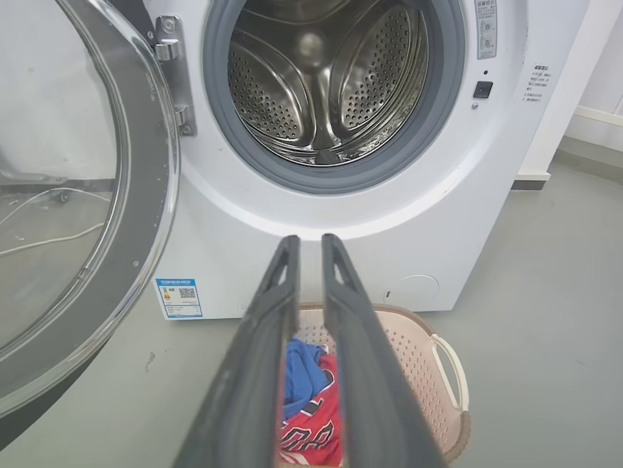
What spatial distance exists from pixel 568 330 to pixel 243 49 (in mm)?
963

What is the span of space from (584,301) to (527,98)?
2.051 feet

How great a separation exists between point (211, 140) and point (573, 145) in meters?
1.72

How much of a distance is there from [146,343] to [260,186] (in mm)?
404

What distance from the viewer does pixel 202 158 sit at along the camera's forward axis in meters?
0.46

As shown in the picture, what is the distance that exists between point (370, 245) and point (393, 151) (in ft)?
0.54

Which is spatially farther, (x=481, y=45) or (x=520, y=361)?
(x=520, y=361)

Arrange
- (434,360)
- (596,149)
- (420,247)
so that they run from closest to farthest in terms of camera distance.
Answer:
(434,360) → (420,247) → (596,149)

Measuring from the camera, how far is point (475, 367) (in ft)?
2.03

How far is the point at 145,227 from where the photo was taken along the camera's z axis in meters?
0.31

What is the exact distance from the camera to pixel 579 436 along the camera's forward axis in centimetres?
51.7

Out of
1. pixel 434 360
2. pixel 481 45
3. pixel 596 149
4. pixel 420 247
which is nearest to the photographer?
pixel 481 45

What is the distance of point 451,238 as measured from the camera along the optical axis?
0.56 m

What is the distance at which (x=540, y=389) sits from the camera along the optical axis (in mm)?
585

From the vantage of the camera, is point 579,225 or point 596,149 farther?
point 596,149

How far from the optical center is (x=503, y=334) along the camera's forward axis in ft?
2.24

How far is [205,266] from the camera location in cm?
55.7

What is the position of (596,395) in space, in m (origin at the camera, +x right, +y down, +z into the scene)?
(0.542, 0.308, 0.574)

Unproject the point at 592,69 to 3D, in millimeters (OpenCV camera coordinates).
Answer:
(926, -543, 971)

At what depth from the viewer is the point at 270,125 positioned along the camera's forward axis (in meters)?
0.78

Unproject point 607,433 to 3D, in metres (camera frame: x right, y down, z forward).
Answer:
(0.515, 0.349, 0.520)

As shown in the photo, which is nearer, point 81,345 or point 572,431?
point 81,345

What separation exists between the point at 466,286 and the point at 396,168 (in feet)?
1.53
